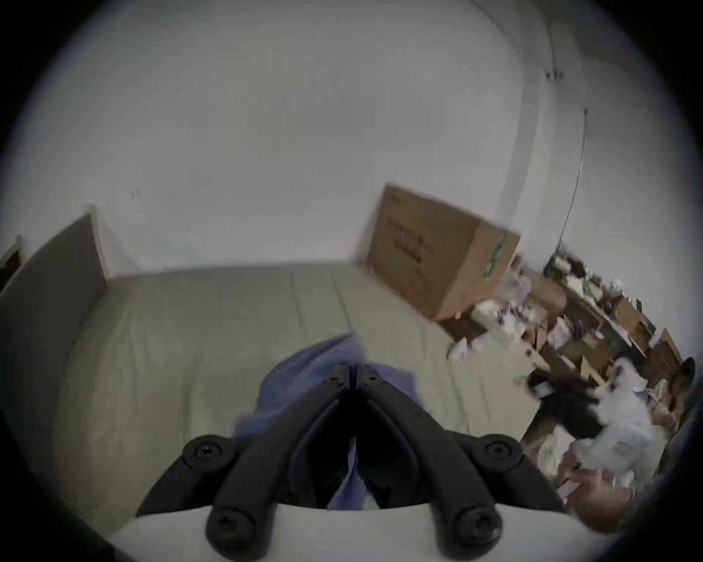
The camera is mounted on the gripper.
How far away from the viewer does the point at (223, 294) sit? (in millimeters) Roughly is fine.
704 millimeters
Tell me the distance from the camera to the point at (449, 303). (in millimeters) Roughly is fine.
827 millimeters
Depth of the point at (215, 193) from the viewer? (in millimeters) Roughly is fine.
710 millimeters
